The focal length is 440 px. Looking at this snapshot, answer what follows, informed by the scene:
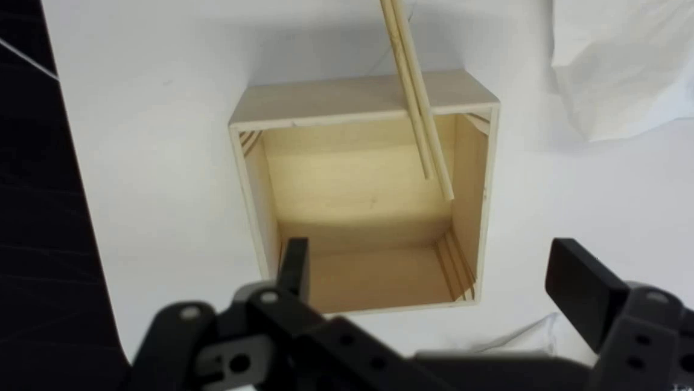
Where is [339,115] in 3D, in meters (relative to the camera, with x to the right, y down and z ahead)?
(-0.003, -0.037, 0.205)

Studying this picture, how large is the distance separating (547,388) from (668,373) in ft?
0.071

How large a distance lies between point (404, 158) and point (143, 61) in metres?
0.160

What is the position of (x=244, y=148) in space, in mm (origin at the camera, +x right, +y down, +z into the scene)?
(-48, -22, 207)

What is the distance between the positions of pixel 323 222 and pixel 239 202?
5.8cm

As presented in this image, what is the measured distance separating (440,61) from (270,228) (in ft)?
0.448

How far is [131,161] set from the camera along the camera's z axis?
268 millimetres

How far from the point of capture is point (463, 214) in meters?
0.278

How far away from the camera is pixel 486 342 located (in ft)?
1.246

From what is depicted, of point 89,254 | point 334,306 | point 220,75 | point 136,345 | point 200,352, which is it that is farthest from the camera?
point 89,254

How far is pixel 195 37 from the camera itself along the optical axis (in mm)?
237

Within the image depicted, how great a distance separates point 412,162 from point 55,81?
0.925 meters

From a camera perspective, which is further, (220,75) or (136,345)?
(136,345)

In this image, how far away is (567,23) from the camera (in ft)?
0.806

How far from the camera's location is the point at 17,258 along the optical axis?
45.20 inches

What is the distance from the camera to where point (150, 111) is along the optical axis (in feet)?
0.835

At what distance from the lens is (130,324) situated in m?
0.333

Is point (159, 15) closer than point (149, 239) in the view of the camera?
Yes

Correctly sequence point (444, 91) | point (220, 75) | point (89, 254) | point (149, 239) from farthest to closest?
1. point (89, 254)
2. point (149, 239)
3. point (220, 75)
4. point (444, 91)

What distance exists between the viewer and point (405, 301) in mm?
273

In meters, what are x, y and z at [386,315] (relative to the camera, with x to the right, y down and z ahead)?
(0.032, 0.096, 0.355)

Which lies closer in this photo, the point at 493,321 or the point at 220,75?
the point at 220,75

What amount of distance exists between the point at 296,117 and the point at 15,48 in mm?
957
